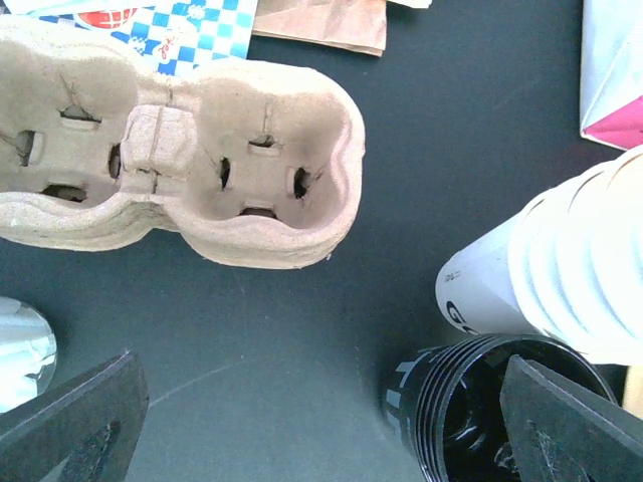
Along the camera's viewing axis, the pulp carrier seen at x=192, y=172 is 0.204 m out.
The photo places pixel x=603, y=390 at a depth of 0.172 m.
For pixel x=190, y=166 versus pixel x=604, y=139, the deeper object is pixel x=604, y=139.
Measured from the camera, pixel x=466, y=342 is 0.186 m away.
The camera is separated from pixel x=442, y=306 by 0.284 m.
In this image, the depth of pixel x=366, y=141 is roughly 0.313 m.
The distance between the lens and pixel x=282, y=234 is 0.196 m.
